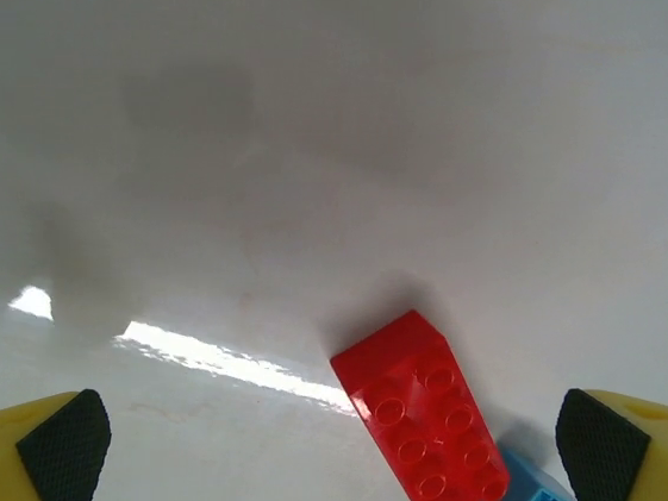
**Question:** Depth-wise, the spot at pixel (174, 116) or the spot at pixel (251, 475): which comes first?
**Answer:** The spot at pixel (174, 116).

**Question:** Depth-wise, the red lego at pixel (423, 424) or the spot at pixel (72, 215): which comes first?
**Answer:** The spot at pixel (72, 215).

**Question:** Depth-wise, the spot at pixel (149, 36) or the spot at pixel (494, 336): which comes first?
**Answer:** The spot at pixel (149, 36).

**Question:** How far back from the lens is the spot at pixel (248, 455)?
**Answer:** 146 mm.

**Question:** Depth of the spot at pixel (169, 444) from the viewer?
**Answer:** 137 mm.

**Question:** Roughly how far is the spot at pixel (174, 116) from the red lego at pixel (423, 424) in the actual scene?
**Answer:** 109 mm.

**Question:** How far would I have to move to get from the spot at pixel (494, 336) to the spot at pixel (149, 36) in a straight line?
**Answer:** 136 mm.

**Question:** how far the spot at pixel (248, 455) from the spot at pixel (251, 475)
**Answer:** 8 mm.

